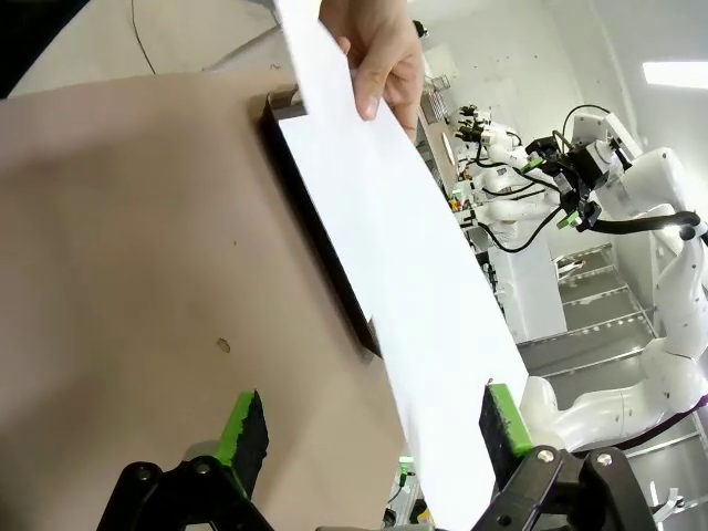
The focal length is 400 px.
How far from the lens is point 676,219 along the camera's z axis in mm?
499

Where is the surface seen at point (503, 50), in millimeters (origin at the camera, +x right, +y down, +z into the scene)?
(1917, -2801, 4308)

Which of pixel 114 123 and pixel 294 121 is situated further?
pixel 294 121

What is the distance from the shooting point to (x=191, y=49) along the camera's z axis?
1651mm

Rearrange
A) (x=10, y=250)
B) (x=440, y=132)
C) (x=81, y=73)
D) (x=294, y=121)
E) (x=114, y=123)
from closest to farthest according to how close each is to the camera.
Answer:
(x=10, y=250), (x=114, y=123), (x=294, y=121), (x=81, y=73), (x=440, y=132)

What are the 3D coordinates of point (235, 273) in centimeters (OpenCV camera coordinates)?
(-10.7, 0.3, 35.5)

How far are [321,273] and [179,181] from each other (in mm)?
232

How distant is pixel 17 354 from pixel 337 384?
1.192ft

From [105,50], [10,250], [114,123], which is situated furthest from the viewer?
[105,50]

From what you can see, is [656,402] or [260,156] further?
[656,402]

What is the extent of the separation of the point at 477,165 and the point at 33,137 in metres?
2.944

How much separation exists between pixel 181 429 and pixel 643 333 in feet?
17.519

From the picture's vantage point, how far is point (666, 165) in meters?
0.510

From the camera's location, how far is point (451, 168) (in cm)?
240.0

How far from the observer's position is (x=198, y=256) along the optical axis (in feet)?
1.041

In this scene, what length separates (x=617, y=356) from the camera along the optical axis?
3992 millimetres

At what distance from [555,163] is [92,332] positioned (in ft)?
1.973

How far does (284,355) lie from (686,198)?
689mm

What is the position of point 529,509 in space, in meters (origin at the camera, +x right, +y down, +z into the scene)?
(0.041, 0.056, 0.076)

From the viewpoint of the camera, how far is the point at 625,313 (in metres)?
4.355

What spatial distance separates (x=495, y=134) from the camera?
2.382 m

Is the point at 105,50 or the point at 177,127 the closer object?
the point at 177,127

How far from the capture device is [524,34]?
162.94 inches
